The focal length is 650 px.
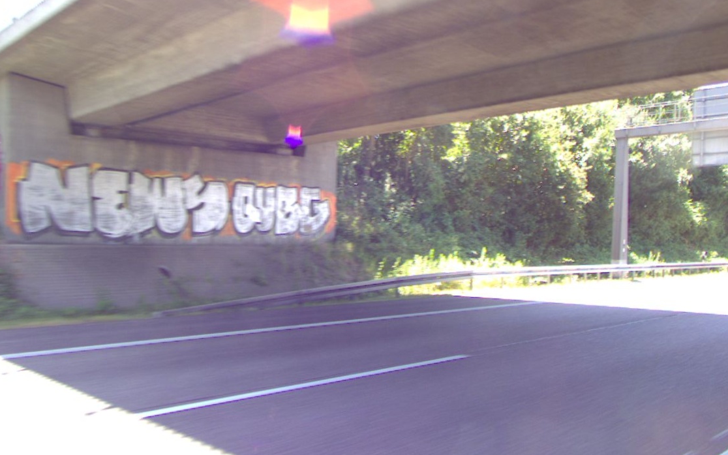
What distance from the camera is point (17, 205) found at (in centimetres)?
1751

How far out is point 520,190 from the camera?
35.1 meters

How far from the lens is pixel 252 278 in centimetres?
2037

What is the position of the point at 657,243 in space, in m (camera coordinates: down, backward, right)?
(1.04, -44.93, 18.77)

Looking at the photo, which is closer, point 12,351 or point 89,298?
point 12,351

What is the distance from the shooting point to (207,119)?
22.6 m

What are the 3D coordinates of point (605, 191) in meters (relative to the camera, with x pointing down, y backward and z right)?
(-2.05, -41.86, 14.48)

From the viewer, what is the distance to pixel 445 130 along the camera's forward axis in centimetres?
3299

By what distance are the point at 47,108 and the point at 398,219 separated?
1642cm

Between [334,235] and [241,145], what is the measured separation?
17.4 ft

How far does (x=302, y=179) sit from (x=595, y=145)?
1996cm

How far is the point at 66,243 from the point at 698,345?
49.8 ft

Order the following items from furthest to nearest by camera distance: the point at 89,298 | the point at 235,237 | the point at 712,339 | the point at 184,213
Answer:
the point at 235,237 → the point at 184,213 → the point at 89,298 → the point at 712,339

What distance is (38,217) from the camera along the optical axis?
58.9 feet

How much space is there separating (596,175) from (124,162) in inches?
1140

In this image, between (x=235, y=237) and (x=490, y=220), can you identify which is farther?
(x=490, y=220)

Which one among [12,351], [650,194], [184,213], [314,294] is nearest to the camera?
[12,351]

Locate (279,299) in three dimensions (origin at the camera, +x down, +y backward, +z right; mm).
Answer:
(1778, -16399, -2165)

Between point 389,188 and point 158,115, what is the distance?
1474cm

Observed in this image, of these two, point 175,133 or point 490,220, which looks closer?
point 175,133

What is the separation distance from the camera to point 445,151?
110 feet

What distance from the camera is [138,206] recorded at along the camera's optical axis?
2043 centimetres

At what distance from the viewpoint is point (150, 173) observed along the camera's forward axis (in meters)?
20.7
